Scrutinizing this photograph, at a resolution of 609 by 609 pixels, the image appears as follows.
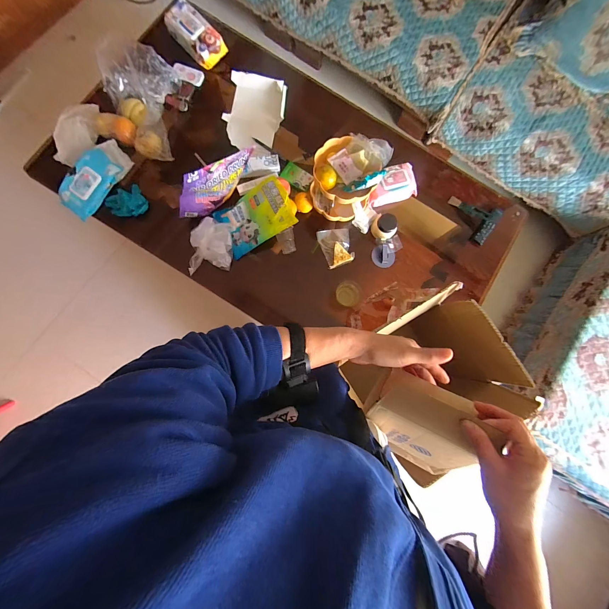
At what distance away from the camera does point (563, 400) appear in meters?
1.081

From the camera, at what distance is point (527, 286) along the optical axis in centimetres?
153.9

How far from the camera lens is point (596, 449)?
1.052 metres

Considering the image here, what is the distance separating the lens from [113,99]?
3.159 ft

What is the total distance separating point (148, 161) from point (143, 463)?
1.596 m

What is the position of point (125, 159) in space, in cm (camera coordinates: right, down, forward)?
(-63.9, -51.8, 97.5)

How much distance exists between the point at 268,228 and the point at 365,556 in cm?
89.3

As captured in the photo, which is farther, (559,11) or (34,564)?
(559,11)

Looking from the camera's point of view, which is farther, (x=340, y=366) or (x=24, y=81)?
(x=24, y=81)

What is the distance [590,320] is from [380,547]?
4.975 ft

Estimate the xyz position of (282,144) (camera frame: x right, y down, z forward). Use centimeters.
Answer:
(-8.6, -61.6, 104.8)

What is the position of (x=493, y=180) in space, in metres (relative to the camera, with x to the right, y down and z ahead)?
(1.045, -0.688, 1.512)

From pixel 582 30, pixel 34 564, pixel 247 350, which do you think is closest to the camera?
pixel 34 564

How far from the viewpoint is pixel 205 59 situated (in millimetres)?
1026

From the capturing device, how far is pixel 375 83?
140.9 cm

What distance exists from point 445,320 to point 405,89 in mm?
1267

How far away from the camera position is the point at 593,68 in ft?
3.959

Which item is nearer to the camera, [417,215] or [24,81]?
[417,215]

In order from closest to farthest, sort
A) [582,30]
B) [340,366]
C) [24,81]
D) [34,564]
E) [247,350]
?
[34,564] < [247,350] < [340,366] < [582,30] < [24,81]

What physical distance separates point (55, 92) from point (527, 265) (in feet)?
9.946

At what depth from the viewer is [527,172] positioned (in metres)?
1.340

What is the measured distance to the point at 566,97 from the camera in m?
1.242

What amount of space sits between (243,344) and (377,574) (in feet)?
0.749
